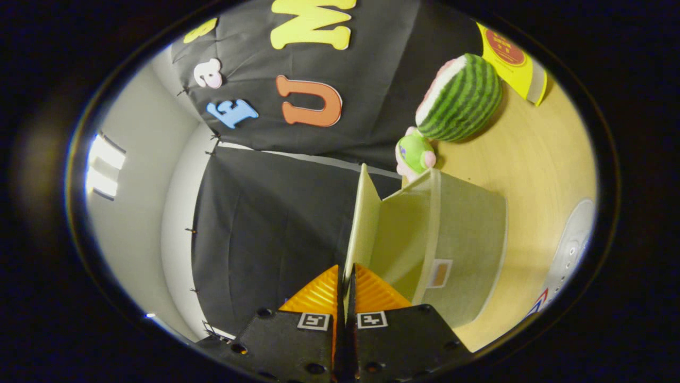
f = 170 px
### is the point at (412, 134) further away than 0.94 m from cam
no

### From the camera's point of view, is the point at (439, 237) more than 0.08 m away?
yes

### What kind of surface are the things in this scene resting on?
They are resting on a light, wood-coloured surface.

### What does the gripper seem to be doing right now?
Opening or closing a door or lid

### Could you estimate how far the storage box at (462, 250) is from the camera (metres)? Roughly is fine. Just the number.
0.15

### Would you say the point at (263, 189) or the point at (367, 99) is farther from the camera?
point at (263, 189)

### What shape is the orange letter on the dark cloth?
It is shaped like a capital U.

